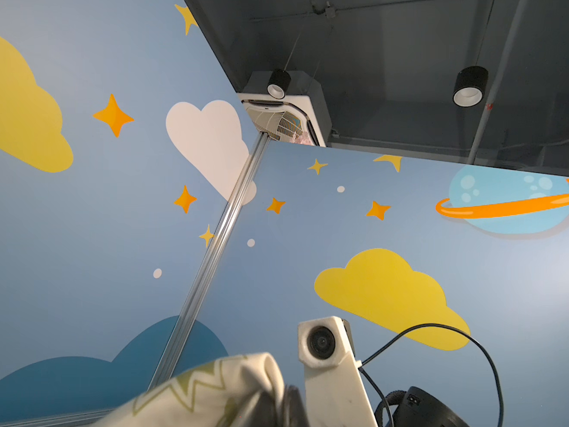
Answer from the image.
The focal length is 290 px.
Distance of the surface at 316,171 from camera < 40cm?
[A] Yes [B] No
B
Between the surface at 199,129 and the surface at 108,300, which is at greater depth?
[A] the surface at 199,129 [B] the surface at 108,300
A
So which is further, the surface at 486,251 or the surface at 213,379?
[A] the surface at 213,379 [B] the surface at 486,251
B
